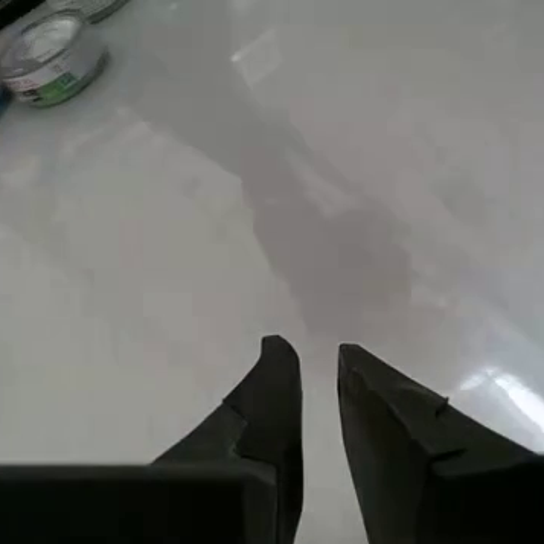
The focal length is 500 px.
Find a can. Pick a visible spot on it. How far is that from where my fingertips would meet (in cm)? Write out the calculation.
Where the fingertips would meet: at (318, 359), depth ≈ 10.9 cm
Can: at (54, 60), depth ≈ 37.9 cm
Forward = object depth - fingertip depth = 37.9 - 10.9 = 27.0 cm
Right of the fingertips ≈ -17.8 cm
Down from the fingertips ≈ -18.5 cm
Total distance = √(forward² + right² + down²) = √(27.0² + (-17.8)² + (-18.5)²) = 37.3 cm
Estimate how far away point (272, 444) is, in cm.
6.3
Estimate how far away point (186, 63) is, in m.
0.372
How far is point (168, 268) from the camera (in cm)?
26.3
